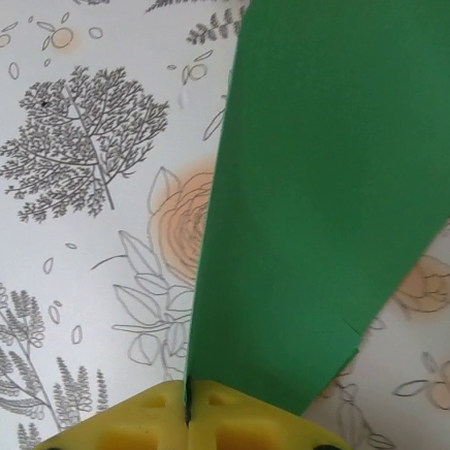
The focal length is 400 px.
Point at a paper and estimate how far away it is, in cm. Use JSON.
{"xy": [368, 110], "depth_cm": 12.0}
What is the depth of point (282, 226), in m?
0.12
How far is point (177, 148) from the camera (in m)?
0.13
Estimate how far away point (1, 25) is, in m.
0.16
